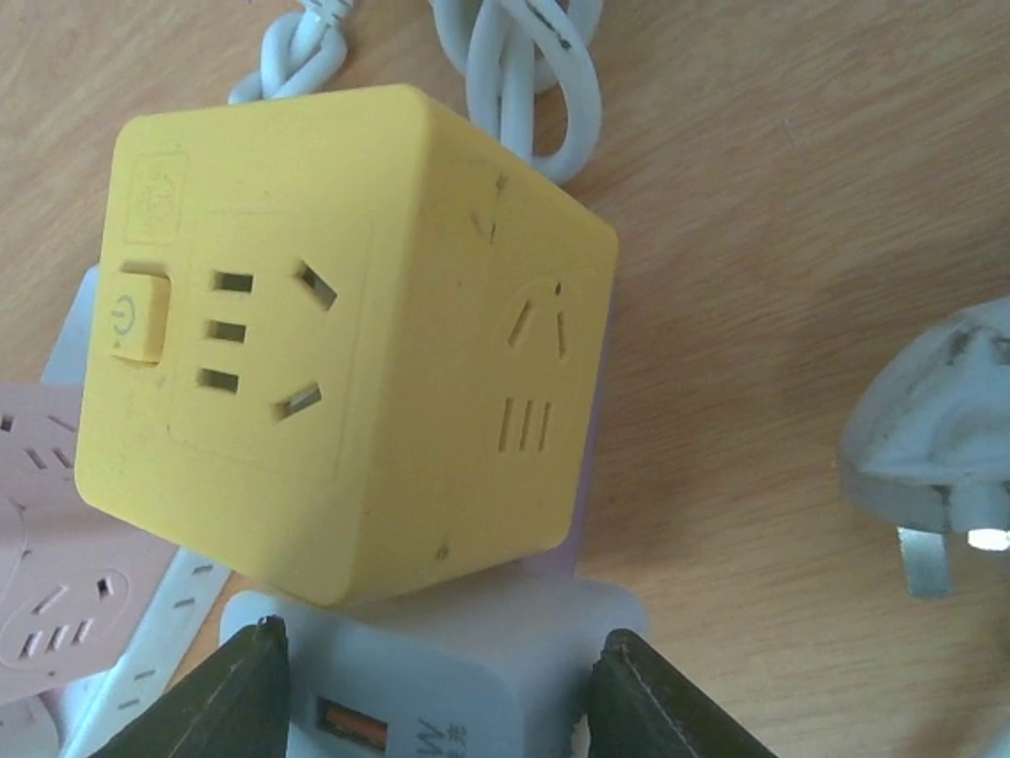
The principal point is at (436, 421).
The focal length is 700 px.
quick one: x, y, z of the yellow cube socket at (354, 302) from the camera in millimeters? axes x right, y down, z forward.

(-9, -12, 72)

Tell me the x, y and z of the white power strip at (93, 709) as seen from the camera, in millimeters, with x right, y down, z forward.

(-97, 81, 195)

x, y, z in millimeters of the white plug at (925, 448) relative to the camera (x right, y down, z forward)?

(71, 4, 100)

